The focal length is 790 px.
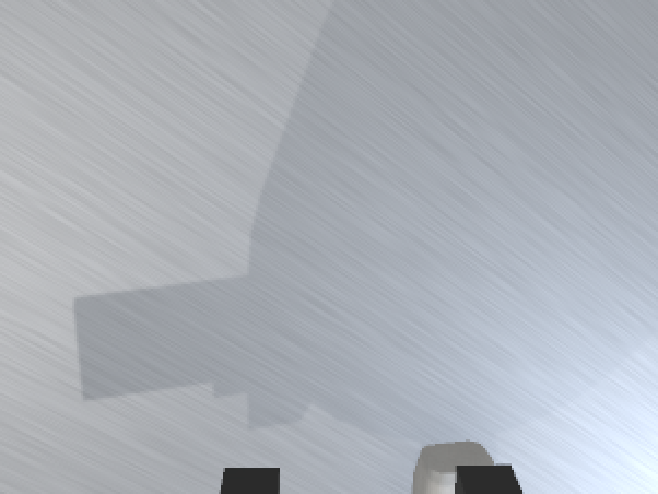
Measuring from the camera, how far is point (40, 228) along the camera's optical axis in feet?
0.474

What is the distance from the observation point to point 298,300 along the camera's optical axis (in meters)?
0.161

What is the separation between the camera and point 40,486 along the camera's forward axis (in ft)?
0.529

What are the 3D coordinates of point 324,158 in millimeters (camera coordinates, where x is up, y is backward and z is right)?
(17, -152, -1)

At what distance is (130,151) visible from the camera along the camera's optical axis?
0.144 meters

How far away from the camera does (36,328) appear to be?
5.92 inches

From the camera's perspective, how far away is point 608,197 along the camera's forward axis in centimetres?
16.9

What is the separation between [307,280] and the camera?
0.524 ft

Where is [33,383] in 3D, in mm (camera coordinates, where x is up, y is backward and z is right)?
(-26, -154, -57)

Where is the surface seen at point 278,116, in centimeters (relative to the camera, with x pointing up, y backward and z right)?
(2.5, -14.8, -0.9)

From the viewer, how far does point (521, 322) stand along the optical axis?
17.4 cm

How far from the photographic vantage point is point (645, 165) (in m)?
0.169
